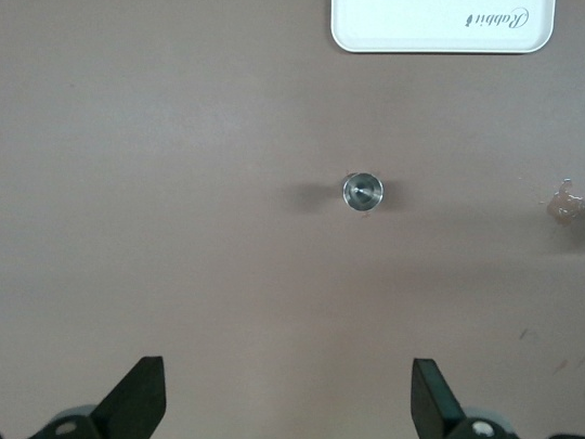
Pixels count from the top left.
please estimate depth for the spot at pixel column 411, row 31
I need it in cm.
I'd say 58.6 cm.

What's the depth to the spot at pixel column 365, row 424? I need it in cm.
Around 67.5 cm.

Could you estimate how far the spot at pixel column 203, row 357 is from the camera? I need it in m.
About 0.679 m.

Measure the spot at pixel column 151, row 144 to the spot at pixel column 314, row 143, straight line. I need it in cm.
Roughly 24.3 cm in a straight line.

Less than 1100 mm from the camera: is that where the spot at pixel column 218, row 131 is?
yep

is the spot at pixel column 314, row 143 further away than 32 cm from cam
yep

